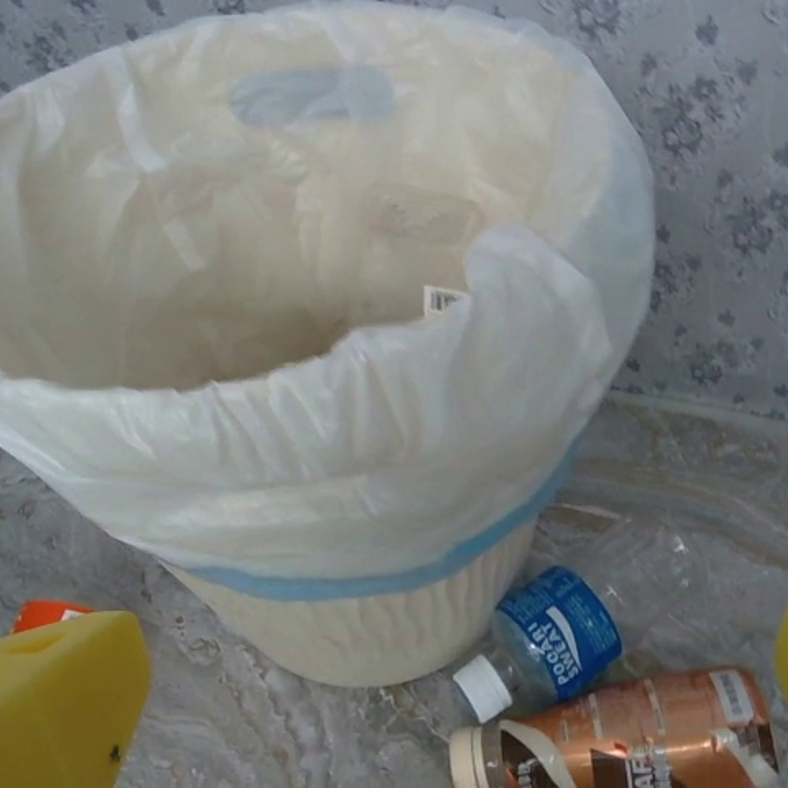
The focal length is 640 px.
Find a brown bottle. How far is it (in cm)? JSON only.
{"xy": [691, 729], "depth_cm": 31.4}
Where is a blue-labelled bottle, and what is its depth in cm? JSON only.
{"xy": [586, 611], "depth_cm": 35.3}
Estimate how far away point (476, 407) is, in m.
0.169
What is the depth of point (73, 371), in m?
0.296
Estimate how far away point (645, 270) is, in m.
0.203
